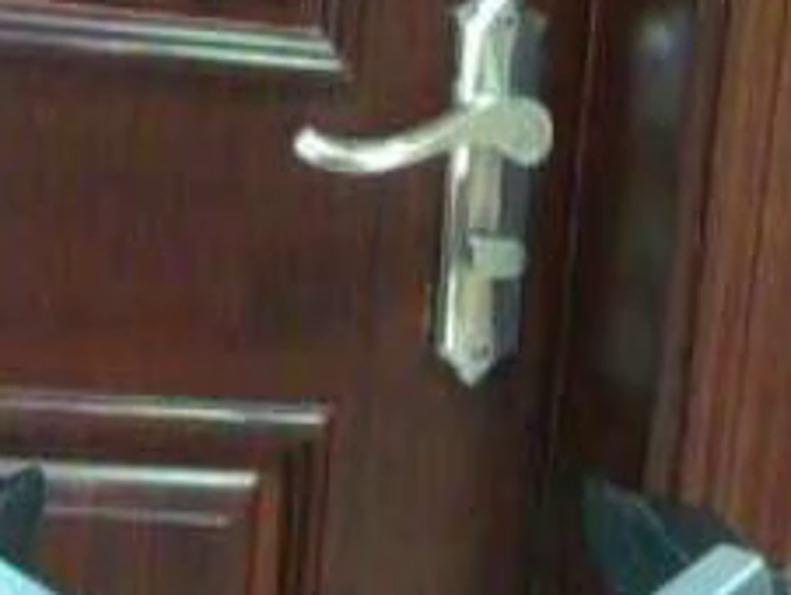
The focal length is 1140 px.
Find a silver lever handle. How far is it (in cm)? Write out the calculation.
Pixel: (505, 124)
Opposite edges: (295, 142), (550, 130)
Apparent size = sqrt((550 - 295)^2 + (142 - 130)^2) = 255 px
True size: about 11.3 cm
Depth = focal length * true size / apparent size = 1140 * 11.3 / 255 = 50.5 cm
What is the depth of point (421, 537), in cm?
55.8
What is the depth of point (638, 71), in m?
0.497
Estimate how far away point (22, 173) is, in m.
0.514
